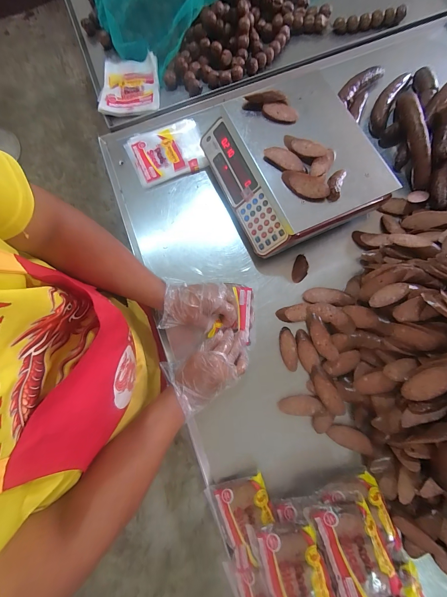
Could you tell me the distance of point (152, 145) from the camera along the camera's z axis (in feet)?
2.245

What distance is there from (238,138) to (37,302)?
0.533 meters

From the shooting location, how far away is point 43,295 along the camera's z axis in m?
0.247

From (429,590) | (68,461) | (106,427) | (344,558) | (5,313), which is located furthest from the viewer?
(429,590)

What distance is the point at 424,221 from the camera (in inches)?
22.97

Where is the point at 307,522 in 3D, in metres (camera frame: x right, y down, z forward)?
(0.141, 0.376, 0.460)

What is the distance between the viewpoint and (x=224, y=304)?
1.770 feet

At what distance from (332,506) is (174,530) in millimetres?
1079

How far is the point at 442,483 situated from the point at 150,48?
1178mm

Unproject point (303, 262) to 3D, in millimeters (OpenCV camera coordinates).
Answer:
(186, -87, 608)

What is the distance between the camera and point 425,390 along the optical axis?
17.14 inches

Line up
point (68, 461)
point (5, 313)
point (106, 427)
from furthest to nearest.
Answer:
point (106, 427), point (68, 461), point (5, 313)

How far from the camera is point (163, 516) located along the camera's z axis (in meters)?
1.236

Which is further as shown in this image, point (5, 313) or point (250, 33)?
point (250, 33)

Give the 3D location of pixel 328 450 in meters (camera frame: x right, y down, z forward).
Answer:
(0.213, 0.307, 0.546)

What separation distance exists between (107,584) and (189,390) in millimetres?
1415

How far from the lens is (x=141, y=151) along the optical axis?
67.8cm

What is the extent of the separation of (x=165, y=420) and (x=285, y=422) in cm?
24.5

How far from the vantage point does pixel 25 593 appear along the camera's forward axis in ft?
0.836

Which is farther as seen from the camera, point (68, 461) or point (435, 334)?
point (435, 334)

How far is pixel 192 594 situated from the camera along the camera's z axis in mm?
1213

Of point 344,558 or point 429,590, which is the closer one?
point 344,558

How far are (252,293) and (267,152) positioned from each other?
305 millimetres
